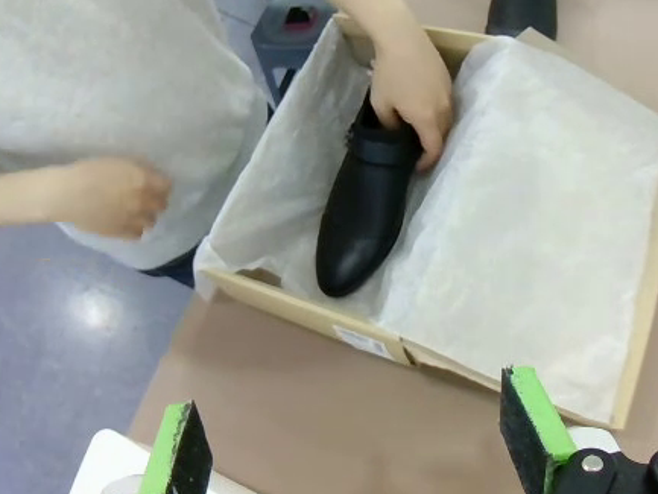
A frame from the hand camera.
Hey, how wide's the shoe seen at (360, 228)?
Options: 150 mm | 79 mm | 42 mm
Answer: 79 mm
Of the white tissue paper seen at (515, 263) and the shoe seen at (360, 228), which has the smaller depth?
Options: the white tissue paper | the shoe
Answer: the white tissue paper
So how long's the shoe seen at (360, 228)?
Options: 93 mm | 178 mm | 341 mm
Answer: 178 mm
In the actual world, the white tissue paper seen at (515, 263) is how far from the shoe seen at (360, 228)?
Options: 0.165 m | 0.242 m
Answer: 0.165 m
